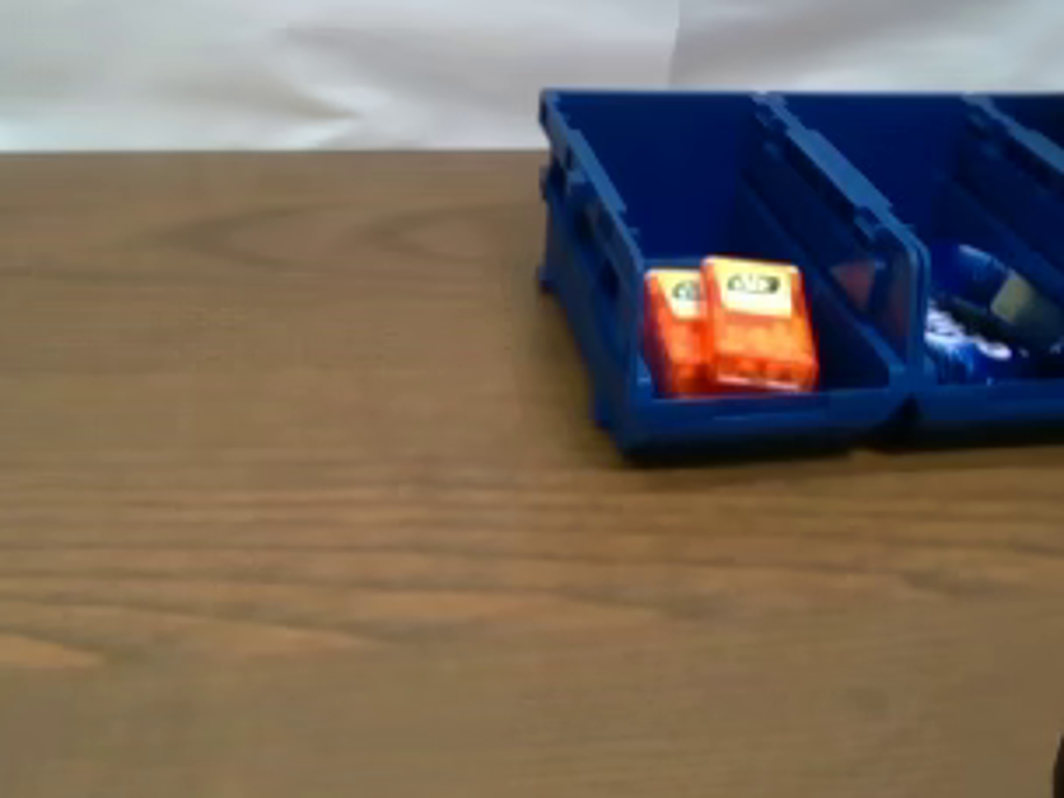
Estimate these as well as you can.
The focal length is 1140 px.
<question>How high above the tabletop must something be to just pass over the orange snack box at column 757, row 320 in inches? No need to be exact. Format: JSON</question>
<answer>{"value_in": 2}</answer>
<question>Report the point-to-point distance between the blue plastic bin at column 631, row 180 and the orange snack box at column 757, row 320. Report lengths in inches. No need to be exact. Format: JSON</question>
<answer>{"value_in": 5}</answer>
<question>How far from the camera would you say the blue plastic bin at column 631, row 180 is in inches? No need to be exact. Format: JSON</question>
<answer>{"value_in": 20}</answer>
